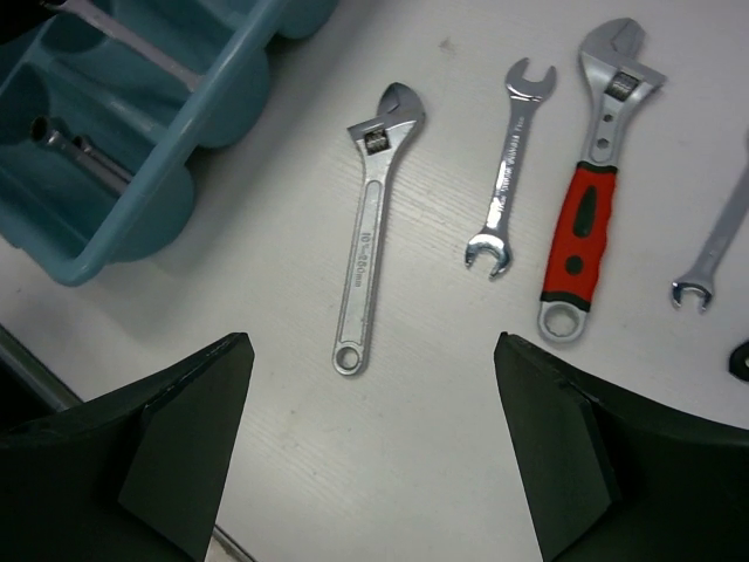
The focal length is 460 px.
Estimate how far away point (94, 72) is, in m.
0.494
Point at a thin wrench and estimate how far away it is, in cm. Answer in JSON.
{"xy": [698, 280], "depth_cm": 30.4}
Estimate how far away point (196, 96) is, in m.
0.336
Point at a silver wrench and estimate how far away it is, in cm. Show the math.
Pixel: (380, 137)
Endpoints: (333, 349), (396, 83)
Span in pixels = √((396 − 333)² + (349 − 83)²) = 273 px
Real span ≈ 22.8 cm
Distance = focal length × real span ÷ span in pixels = 460 × 22.8 ÷ 273 = 38.4 cm
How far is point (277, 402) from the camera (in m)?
0.365
